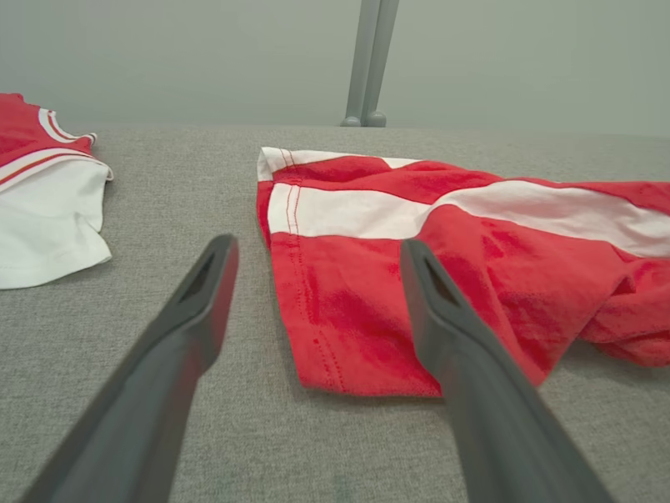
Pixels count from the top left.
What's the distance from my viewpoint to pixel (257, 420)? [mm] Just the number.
180
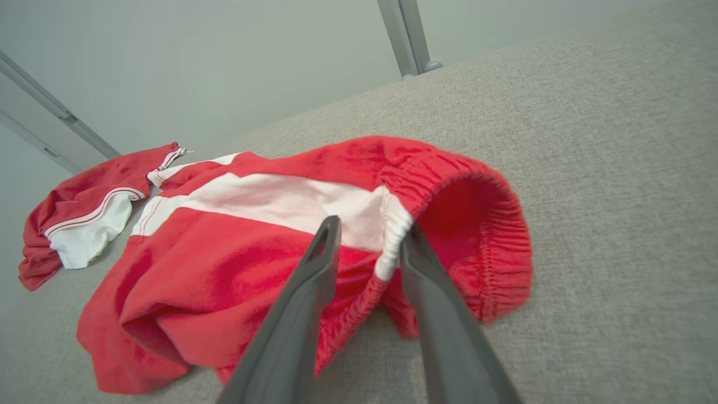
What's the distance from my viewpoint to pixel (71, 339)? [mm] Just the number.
225
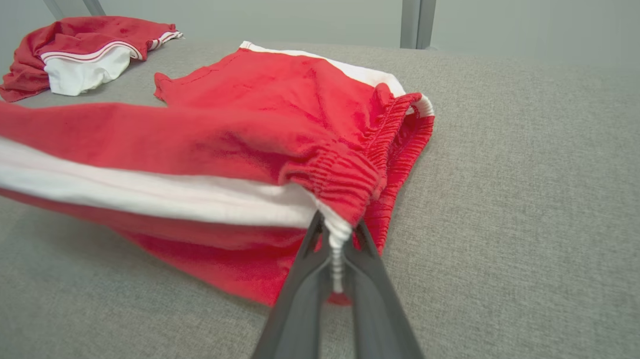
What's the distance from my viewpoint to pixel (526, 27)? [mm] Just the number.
558
